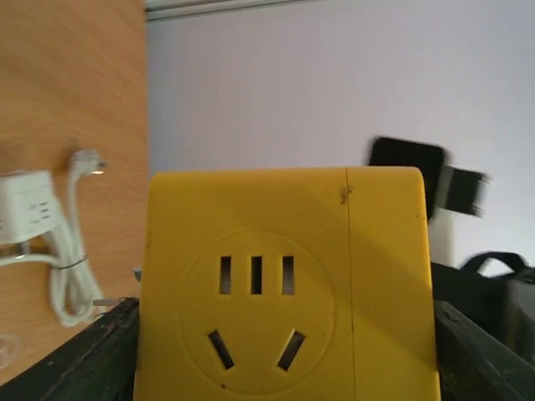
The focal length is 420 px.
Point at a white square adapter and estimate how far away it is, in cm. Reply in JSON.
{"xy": [7, 209], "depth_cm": 35.3}
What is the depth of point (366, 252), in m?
0.087
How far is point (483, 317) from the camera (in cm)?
18.2
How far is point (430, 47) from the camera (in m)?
0.787
